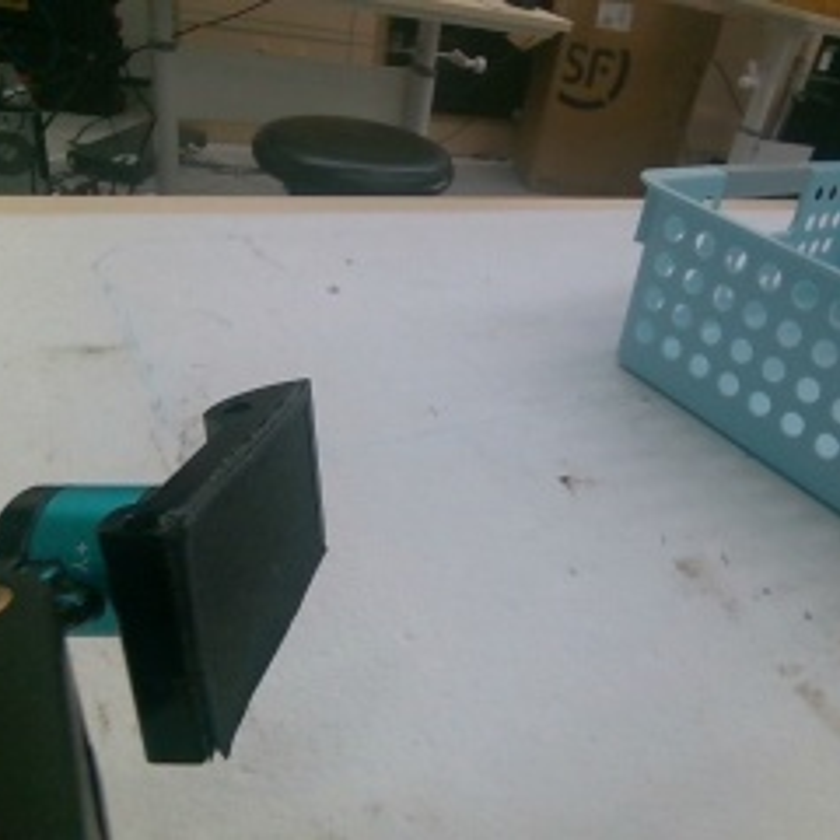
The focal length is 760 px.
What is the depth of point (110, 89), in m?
2.38
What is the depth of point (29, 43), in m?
2.19
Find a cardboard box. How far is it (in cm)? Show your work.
Position in the image: (617, 75)
Opposite edges: (534, 80), (687, 116)
Size in pixels = √((687 - 534)² + (116 - 80)²) = 157 px
Physical size ≈ 54.5 cm
Distance = focal length × physical size / size in pixels = 760 × 54.5 / 157 = 263.8 cm
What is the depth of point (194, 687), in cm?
6.9
